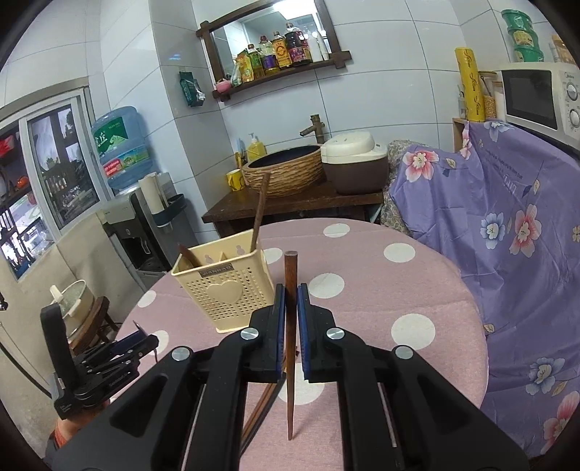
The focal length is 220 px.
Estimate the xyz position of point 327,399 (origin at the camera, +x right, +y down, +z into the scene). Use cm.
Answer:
(4.7, 21.4, 22.7)

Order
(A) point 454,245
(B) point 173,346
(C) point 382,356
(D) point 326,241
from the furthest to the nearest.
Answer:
1. (A) point 454,245
2. (D) point 326,241
3. (B) point 173,346
4. (C) point 382,356

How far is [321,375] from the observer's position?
65 mm

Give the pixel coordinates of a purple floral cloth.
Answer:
(508, 225)

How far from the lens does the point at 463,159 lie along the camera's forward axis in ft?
1.940

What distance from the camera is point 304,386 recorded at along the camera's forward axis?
0.822 ft

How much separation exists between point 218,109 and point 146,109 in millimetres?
434

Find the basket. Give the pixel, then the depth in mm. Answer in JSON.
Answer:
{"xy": [225, 290], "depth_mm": 316}

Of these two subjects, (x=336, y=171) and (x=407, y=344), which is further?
(x=336, y=171)

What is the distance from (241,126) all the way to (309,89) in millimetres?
439

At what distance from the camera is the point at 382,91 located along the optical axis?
86.8 centimetres

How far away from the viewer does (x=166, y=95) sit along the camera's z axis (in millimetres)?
739

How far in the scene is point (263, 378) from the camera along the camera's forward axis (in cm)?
6.3

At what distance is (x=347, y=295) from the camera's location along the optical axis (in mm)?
379

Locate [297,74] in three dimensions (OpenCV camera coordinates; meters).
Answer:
(0.036, -0.812, 0.922)

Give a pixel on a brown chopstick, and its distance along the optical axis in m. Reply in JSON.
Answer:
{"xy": [290, 275], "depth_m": 0.119}

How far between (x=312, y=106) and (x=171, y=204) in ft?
2.734

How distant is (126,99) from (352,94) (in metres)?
1.186

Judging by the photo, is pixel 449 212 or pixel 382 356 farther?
pixel 449 212

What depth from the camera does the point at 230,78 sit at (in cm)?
100.7
